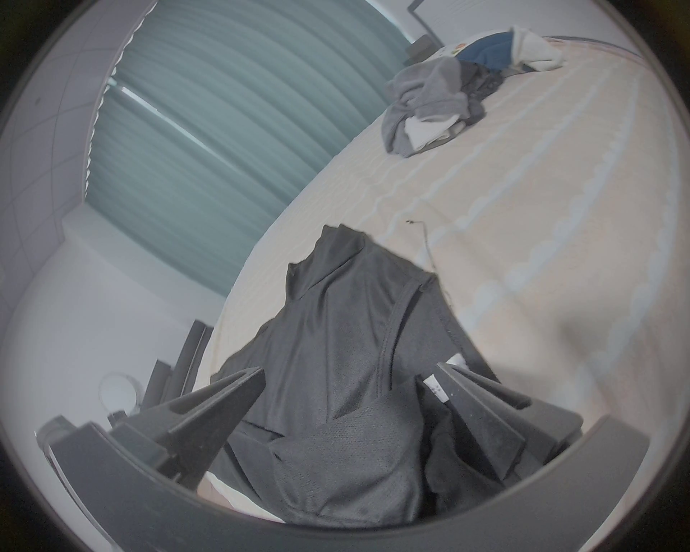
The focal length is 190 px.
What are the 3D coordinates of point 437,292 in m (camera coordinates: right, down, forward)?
(0.072, 0.013, 0.135)

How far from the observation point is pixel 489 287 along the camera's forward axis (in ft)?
0.361

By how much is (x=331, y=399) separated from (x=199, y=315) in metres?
2.620

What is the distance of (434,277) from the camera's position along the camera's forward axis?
14.4cm

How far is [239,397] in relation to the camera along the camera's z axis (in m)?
0.064

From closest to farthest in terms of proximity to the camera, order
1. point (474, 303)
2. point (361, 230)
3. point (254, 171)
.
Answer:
point (474, 303) → point (361, 230) → point (254, 171)

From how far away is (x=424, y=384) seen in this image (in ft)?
0.338

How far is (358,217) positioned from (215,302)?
2.713m

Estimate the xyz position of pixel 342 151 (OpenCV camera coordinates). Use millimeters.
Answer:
(-12, -716, 952)

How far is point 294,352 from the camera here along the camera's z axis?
8.77 inches

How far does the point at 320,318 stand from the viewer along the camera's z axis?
0.224m

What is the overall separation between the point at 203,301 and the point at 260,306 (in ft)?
7.665

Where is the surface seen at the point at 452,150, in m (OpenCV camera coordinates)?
(0.162, -0.190, 0.223)

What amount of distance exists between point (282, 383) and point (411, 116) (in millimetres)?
501

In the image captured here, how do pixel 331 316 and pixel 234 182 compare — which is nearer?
pixel 331 316

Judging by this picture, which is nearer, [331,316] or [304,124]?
[331,316]

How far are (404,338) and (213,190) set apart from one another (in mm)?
1976

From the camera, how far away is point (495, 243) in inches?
4.83

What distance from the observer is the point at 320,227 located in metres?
0.436

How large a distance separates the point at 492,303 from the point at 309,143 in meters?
1.586

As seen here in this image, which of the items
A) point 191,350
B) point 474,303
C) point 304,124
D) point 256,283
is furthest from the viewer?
point 191,350

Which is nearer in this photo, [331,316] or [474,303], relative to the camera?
[474,303]

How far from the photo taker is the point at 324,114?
3.619 feet
